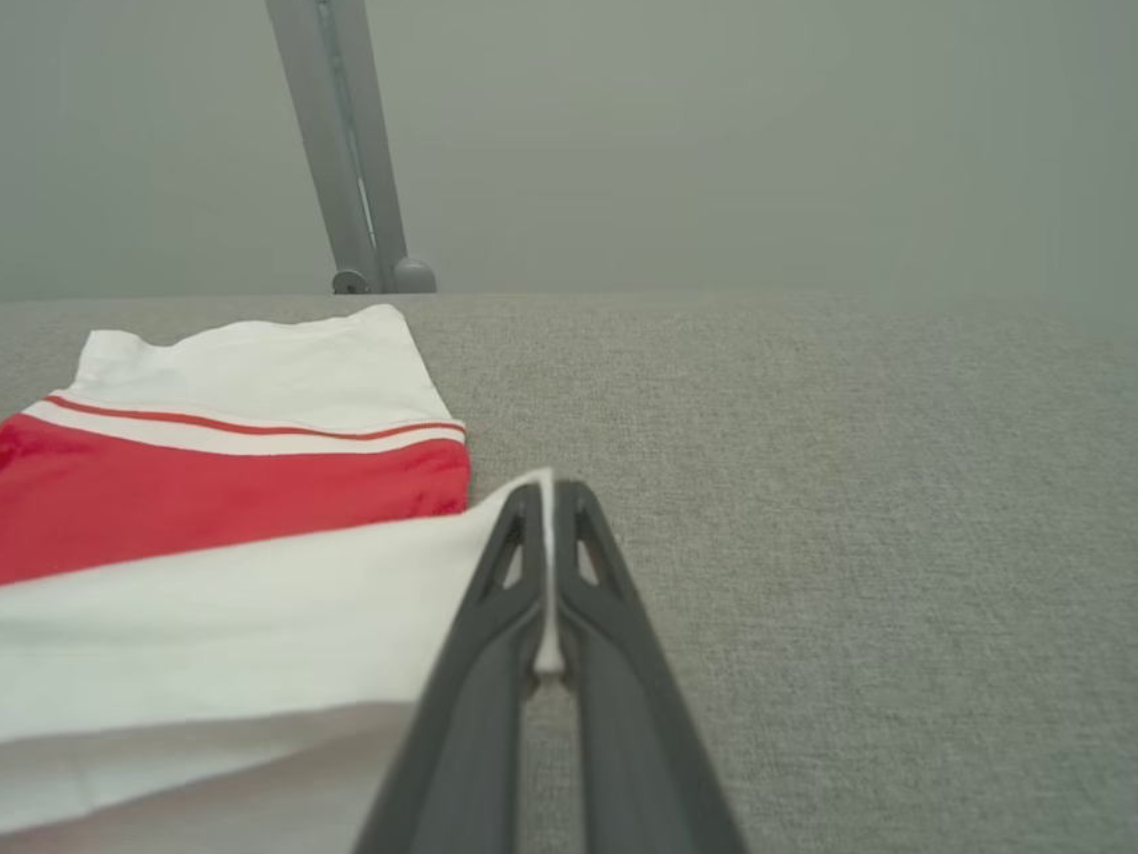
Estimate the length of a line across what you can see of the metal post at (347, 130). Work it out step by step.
True size ≈ 7.2 cm
Opposite edges: (301, 142), (384, 122)
Size in the image = √((384 − 301)² + (142 − 122)²) = 85 px
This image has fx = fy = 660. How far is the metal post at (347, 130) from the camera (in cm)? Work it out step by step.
Distance = focal length × true size ÷ size in the image = 660 × 7.2 ÷ 85 = 55.9 cm
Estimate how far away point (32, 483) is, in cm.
20.4
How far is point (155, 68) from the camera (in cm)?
51.4
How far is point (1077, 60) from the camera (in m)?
0.441
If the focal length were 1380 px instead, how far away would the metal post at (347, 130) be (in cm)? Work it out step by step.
Distance = focal length × true size ÷ size in the image = 1380 × 7.2 ÷ 85 = 116.9 cm
